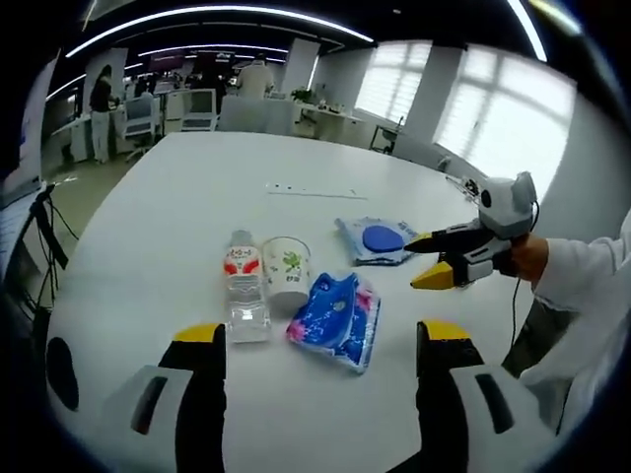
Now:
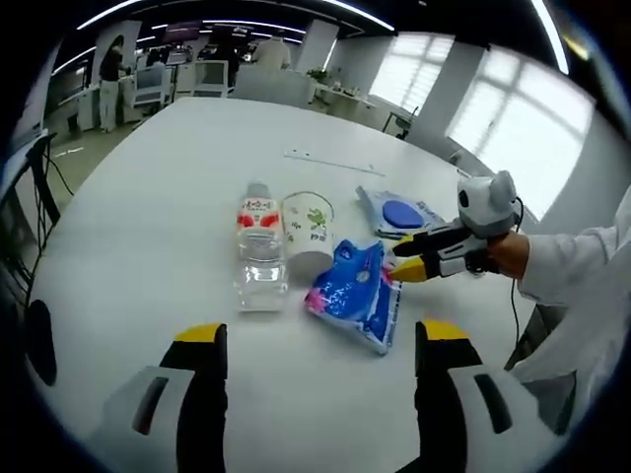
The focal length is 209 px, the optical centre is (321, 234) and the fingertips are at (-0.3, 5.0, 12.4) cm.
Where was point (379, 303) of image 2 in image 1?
[353, 329]
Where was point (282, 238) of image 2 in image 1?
[262, 280]
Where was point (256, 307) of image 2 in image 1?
[244, 339]
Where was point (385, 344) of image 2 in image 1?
[361, 365]
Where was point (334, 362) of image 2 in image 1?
[314, 382]
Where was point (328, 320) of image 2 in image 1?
[307, 348]
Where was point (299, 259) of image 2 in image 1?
[277, 298]
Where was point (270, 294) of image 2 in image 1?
[255, 327]
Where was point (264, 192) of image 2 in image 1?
[246, 238]
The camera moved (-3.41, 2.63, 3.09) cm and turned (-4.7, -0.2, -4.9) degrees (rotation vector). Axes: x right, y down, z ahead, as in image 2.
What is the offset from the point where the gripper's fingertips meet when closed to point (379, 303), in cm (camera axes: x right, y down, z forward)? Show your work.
Match in image 1: (353, 329)
Lens distortion: small
With the camera's turn undone = (353, 329) rotated by (4.7, 0.2, 4.9) degrees = (345, 311)
Shift in x = 345 − 379 = -34 px
Pixels from centre = 345 − 321 = 24 px
Depth = (focal length × move right − pixels from centre × move ahead) ÷ shift = (209 × (-3.41) − 24 × 3.09) ÷ (-34) = (-712.69 − 74.16) ÷ (-34) = -786.85 ÷ (-34) = 23.1 cm
Right of the camera ≈ 6.9 cm
Down from the camera ≈ 8.1 cm
Offset = (right, down, depth) − fingertips = (6.9, 8.1, 23.1) − (-0.3, 5.0, 12.4) = (7.2, 3.1, 10.7) cm
If I closed now, would that point be between the fingertips? no
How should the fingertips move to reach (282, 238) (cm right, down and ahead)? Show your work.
Match in image 1: (262, 280)
Lens distortion: too large to triangulate
Depth ≈ 20.8 cm
Right of the camera = (x − centre x) × depth ÷ focal length = (282 − 321) × 20.8 ÷ 209 = -3.9 cm
Down from the camera = (y − centre y) × depth ÷ focal length = (238 − 234) × 20.8 ÷ 209 = 0.4 cm
Offset = (right, down, depth) − fingertips = (-3.9, 0.4, 20.8) − (-0.3, 5.0, 12.4) = (-3.6, -4.6, 8.4) cm
If I closed now, would that point be between the fingertips? no
